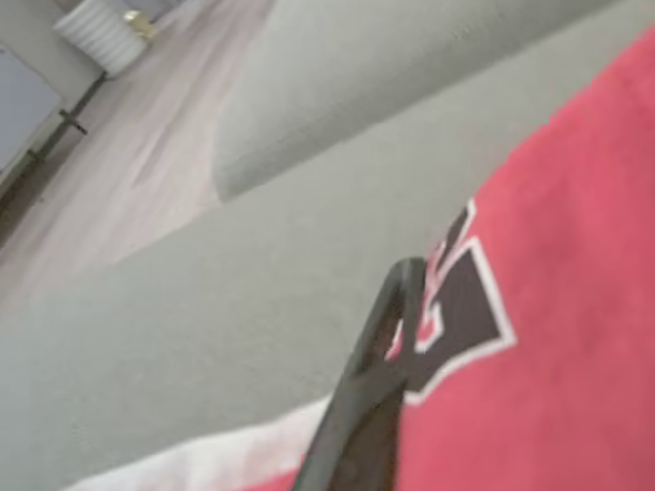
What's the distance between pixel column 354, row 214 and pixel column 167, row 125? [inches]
80.0 inches.

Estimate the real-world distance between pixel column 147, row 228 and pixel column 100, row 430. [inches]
54.7 inches.

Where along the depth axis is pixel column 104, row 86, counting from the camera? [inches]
139.8 inches.

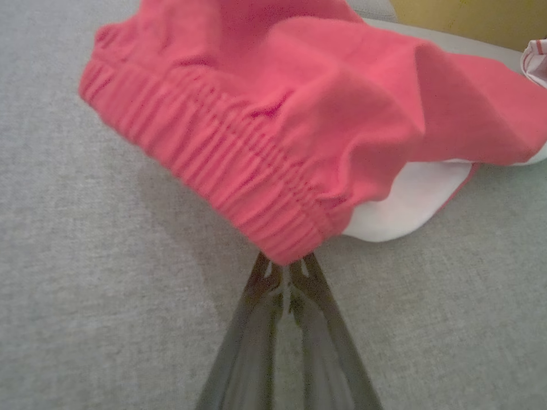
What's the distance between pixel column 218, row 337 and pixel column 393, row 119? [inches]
3.5 inches.

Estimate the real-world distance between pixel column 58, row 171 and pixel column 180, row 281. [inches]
2.8 inches.

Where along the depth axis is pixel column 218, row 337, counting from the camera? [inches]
3.7 inches.

